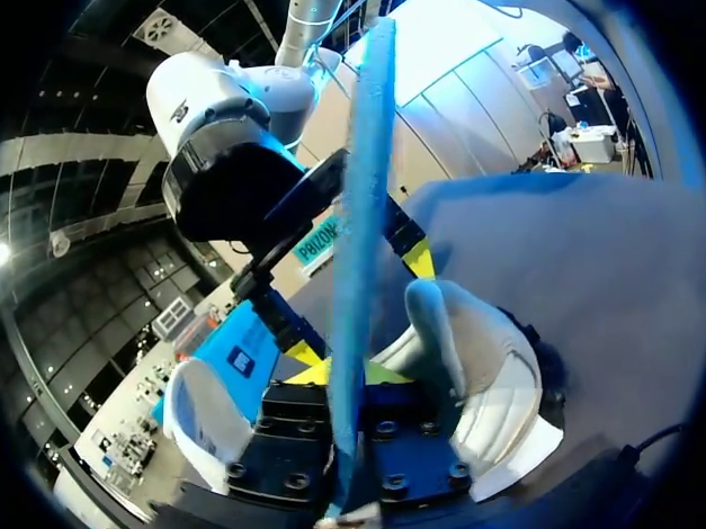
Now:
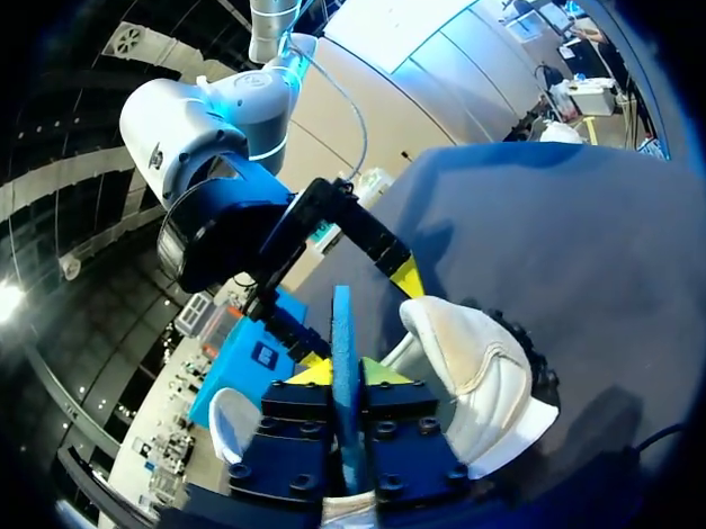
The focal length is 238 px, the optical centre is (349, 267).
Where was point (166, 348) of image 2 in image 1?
[139, 349]
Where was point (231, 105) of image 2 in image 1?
[258, 89]
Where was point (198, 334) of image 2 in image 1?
[174, 340]
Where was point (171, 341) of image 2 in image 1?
[146, 343]
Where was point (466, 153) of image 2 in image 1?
[471, 182]
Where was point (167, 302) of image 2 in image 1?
[147, 303]
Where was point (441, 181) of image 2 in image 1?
[445, 206]
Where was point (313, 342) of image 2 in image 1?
[305, 331]
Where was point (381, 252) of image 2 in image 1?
[395, 230]
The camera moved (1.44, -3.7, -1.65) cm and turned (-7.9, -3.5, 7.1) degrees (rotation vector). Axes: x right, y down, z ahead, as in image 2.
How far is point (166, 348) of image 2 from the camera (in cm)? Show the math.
In image 1: (139, 349)
Lens distortion: too large to triangulate
Depth ≈ 561.4 cm
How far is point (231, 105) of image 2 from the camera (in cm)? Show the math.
In image 1: (258, 89)
Lens distortion: too large to triangulate
Depth ≈ 19.1 cm
